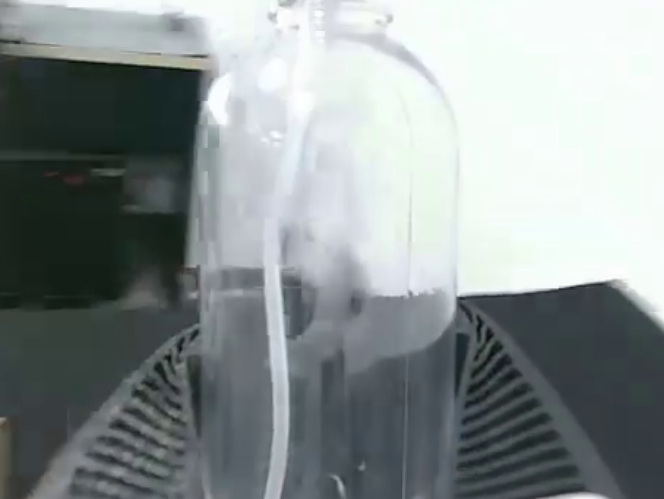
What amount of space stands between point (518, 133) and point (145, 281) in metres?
1.442

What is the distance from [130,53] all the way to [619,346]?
1616 mm

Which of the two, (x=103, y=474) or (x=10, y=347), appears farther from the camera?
(x=10, y=347)

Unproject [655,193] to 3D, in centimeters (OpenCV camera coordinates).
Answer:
(29.7, -5.1, 59.7)

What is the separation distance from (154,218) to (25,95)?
0.466 m

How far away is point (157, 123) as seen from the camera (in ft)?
6.228

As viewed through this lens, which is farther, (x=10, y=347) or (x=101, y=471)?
(x=10, y=347)

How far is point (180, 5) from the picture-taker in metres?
1.988

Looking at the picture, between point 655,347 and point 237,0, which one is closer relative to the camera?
point 655,347

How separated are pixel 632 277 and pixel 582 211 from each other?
0.094m

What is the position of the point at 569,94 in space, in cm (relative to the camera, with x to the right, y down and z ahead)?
(25.7, -16.7, 70.0)

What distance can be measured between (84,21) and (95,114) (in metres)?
0.340

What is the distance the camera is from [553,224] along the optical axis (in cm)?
73.6

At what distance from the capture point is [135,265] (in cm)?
195.3

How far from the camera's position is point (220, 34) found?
2.035 m

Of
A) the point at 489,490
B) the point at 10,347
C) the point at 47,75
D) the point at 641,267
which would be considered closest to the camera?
the point at 489,490

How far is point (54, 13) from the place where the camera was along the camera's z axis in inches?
78.86

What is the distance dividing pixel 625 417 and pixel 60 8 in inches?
81.40

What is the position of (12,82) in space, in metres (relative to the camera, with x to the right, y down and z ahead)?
(-0.834, -0.437, 1.763)

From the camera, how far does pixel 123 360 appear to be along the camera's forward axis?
1.420 ft

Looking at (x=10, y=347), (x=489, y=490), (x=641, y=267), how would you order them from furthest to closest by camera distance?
(x=641, y=267) > (x=10, y=347) > (x=489, y=490)

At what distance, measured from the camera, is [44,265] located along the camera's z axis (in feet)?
6.065

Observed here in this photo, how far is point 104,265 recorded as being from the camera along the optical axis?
1914 millimetres
